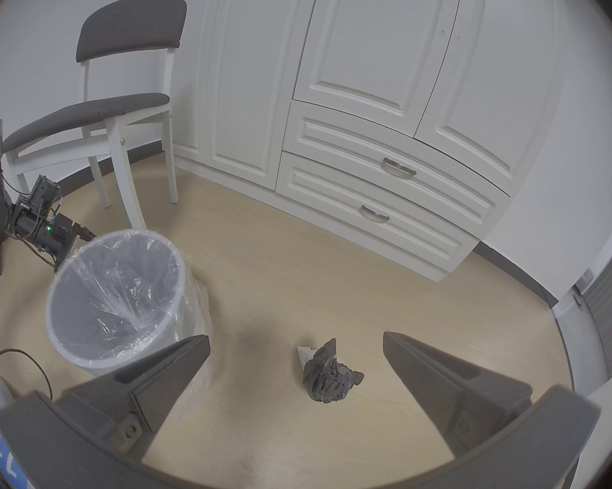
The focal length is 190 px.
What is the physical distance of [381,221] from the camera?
2.202 feet

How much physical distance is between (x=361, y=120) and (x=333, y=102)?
0.339ft

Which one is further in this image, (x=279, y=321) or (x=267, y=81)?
(x=267, y=81)

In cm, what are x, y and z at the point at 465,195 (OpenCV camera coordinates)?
(51.2, -15.3, 49.5)

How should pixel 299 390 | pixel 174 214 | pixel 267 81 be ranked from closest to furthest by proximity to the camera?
1. pixel 299 390
2. pixel 267 81
3. pixel 174 214

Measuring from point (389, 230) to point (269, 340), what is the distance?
0.549 m

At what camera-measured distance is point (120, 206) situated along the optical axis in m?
0.587

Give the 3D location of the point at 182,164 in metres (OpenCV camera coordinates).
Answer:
(-0.692, -0.453, 0.890)

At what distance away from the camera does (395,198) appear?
602mm

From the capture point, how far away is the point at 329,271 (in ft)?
2.079

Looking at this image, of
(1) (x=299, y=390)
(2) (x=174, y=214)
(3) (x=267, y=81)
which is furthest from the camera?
(2) (x=174, y=214)

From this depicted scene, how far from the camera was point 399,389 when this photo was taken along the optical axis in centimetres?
38.6

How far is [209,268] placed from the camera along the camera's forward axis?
1.695 feet

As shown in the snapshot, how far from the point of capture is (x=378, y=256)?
759 mm

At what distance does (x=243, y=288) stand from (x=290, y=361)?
230 mm

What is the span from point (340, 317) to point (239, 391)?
1.042ft

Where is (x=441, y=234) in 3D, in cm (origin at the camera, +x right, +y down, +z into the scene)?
(48.7, -3.5, 60.1)

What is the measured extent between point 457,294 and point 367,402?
0.664 m

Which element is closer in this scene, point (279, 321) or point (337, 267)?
point (279, 321)

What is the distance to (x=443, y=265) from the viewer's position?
660mm

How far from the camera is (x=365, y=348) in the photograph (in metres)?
0.457

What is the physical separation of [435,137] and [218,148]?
836 millimetres

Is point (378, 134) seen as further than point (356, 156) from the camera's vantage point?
No
